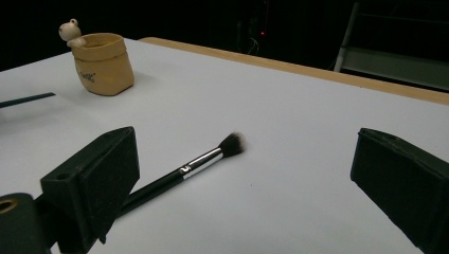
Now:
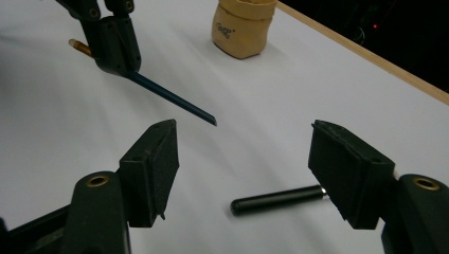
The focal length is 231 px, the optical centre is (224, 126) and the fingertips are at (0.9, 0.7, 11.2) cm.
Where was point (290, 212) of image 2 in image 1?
[165, 198]
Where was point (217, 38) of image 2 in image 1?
[86, 85]
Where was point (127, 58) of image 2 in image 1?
out of view
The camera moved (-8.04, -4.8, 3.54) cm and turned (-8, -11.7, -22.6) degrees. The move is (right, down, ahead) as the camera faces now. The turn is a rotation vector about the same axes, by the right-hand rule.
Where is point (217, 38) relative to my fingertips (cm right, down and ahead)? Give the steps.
Match in image 1: (86, 85)
Lens distortion: small
With the camera's turn undone = (86, 85) rotated by (8, 11.7, 22.6) degrees = (168, 17)
Shift in x = 168 - 217 = -49 px
Pixels from centre = 168 - 224 = -56 px
Depth = (focal length * move right - pixels from centre * move ahead) / shift = (231 * (-8.04) - (-56) * 3.54) / (-49) = (-1857.24 - (-198.24)) / (-49) = -1659 / (-49) = 33.9 cm
Right of the camera ≈ -0.9 cm
Down from the camera ≈ -13.0 cm
From the fingertips = (right, down, depth) - fingertips = (-0.9, -13.0, 33.9) - (0.9, 0.7, 11.2) = (-1.8, -13.7, 22.7) cm
Would the fingertips close on that exact spot? no
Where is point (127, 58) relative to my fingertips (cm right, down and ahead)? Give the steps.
Match in image 1: out of view, so can't triangulate
Depth ≈ 17.0 cm
Right of the camera = (x - centre x) * depth / focal length = (127 - 224) * 17.0 / 231 = -7.1 cm
Down from the camera = (y - centre y) * depth / focal length = (58 - 126) * 17.0 / 231 = -5.0 cm
From the fingertips = (right, down, depth) - fingertips = (-7.1, -5.0, 17.0) - (0.9, 0.7, 11.2) = (-8.0, -5.7, 5.8) cm
Would the fingertips close on that exact spot? no
